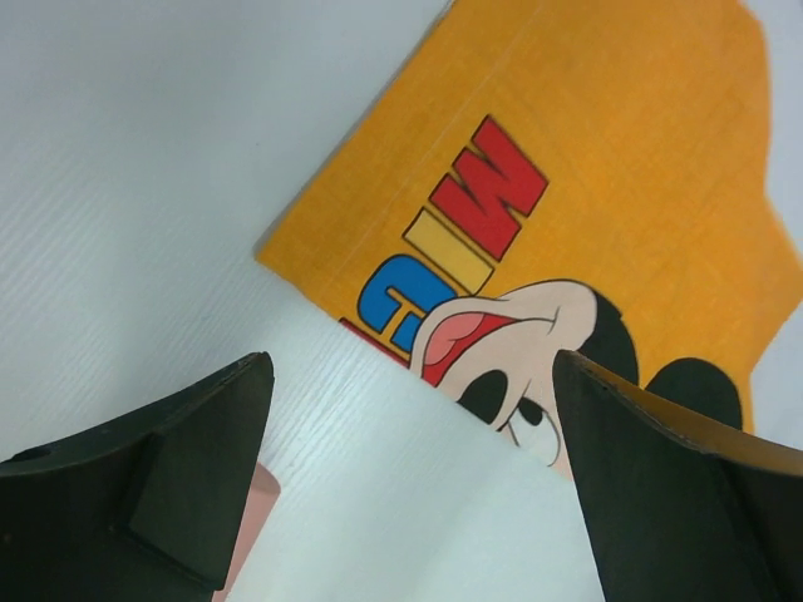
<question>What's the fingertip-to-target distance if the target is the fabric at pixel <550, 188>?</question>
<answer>10.8 inches</answer>
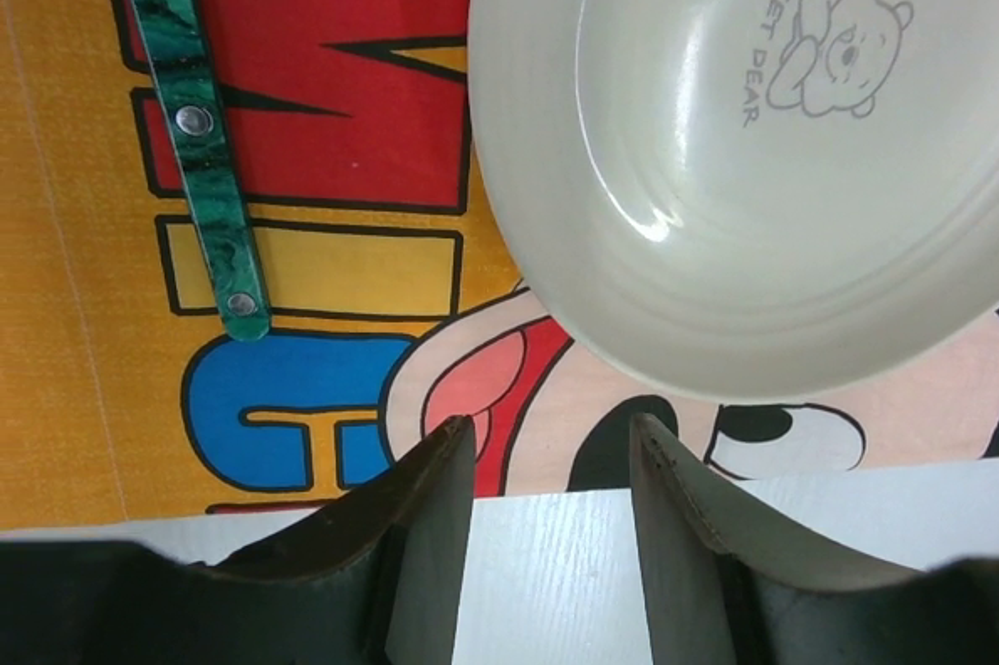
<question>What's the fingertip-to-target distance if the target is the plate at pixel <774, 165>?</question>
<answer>4.0 inches</answer>
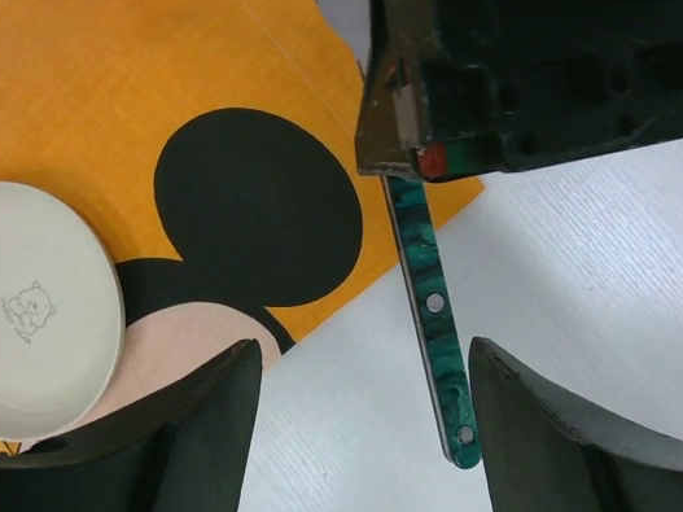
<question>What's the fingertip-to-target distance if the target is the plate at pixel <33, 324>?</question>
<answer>14.4 inches</answer>
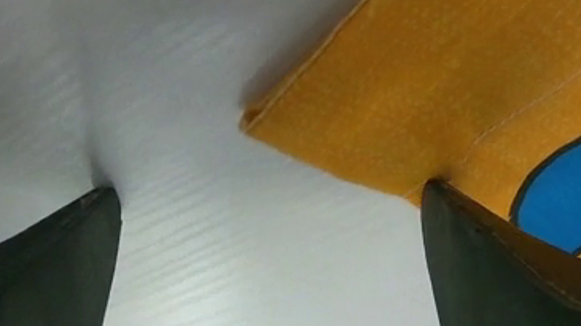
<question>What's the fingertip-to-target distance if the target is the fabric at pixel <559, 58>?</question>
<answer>2.8 inches</answer>
